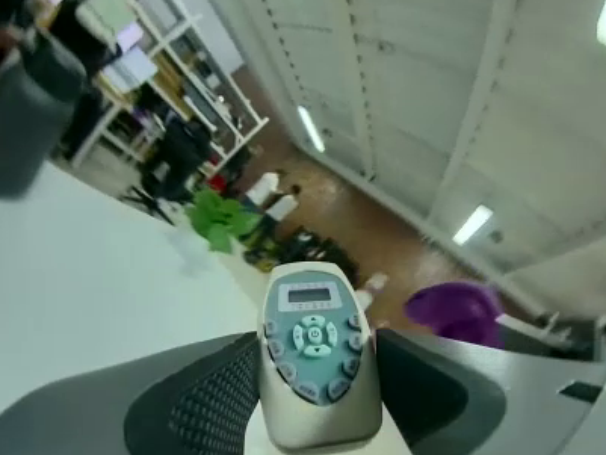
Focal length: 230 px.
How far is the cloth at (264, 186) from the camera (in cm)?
447.5
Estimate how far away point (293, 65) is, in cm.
351.3
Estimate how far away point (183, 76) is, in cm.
250.3
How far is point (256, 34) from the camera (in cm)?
307.8
